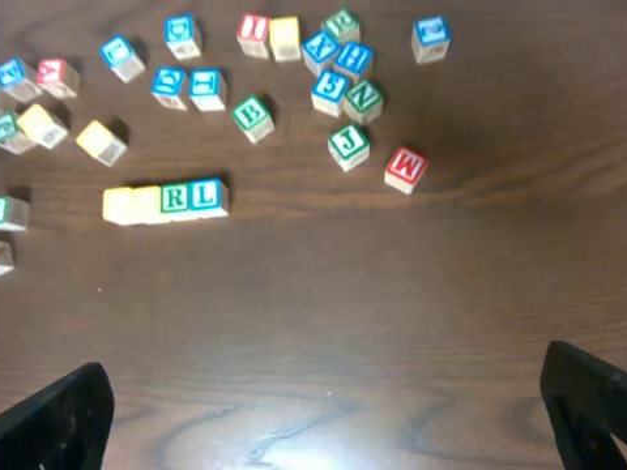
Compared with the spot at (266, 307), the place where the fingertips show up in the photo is lower.
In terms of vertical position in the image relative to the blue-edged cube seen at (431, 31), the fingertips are further down.
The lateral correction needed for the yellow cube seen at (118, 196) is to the left.
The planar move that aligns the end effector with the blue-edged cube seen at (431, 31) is 11.6 centimeters right and 7.9 centimeters up.
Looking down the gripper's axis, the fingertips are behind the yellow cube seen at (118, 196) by 32.6 centimeters.
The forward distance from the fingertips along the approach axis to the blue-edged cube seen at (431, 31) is 39.5 centimeters.
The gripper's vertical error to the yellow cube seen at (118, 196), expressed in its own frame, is 7.1 centimeters down.
